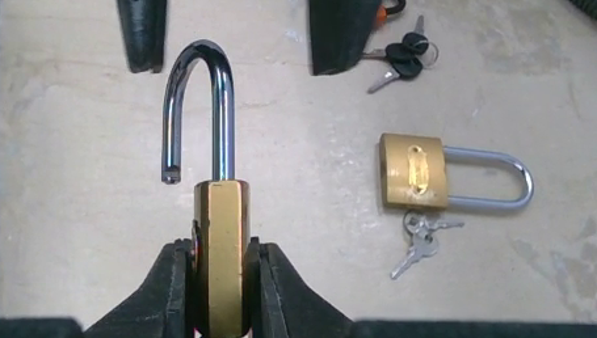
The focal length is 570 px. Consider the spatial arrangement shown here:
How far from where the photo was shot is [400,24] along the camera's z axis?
50.9 centimetres

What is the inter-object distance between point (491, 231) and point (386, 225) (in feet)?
0.255

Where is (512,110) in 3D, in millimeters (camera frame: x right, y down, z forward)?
(174, -49, 487)

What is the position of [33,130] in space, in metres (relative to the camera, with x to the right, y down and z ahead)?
(-0.203, -0.029, 0.414)

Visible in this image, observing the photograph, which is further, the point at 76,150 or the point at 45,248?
the point at 76,150

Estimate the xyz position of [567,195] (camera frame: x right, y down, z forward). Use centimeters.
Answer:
(20.3, 1.9, 46.1)

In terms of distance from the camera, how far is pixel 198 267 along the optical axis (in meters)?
0.116

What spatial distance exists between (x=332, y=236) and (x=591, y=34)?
1.038 ft

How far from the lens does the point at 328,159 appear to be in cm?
44.2

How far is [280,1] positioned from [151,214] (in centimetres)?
22.4

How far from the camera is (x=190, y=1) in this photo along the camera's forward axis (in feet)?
1.594

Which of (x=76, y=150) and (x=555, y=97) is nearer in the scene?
(x=76, y=150)

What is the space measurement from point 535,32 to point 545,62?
0.033 meters

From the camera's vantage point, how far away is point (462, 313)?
409mm

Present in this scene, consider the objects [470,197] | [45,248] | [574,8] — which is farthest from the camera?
[574,8]

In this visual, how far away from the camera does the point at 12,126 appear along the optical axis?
0.413 metres

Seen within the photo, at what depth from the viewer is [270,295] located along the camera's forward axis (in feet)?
0.332

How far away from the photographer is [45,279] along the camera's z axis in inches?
14.66

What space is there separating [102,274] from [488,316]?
264mm

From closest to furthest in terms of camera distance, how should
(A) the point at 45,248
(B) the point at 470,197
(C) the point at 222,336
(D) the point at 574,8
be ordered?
(C) the point at 222,336
(A) the point at 45,248
(B) the point at 470,197
(D) the point at 574,8

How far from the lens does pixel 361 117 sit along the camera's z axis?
1.517 feet
